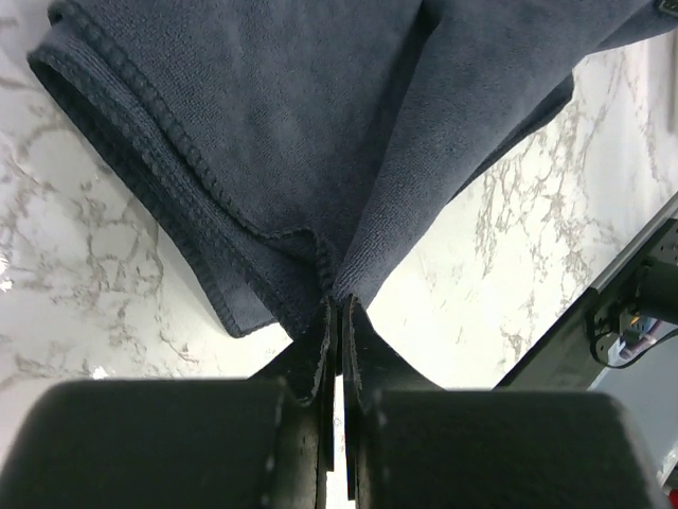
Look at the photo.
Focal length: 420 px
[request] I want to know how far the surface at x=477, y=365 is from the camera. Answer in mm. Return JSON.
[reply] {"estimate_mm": 331}
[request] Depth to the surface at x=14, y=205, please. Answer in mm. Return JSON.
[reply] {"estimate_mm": 145}
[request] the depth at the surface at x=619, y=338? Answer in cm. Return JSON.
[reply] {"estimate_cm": 47.0}
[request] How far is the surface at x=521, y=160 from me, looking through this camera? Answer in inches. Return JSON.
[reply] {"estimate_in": 12.0}
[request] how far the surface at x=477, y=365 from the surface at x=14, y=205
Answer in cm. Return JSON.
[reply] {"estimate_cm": 30.8}
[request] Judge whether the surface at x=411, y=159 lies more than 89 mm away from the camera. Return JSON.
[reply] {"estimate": true}
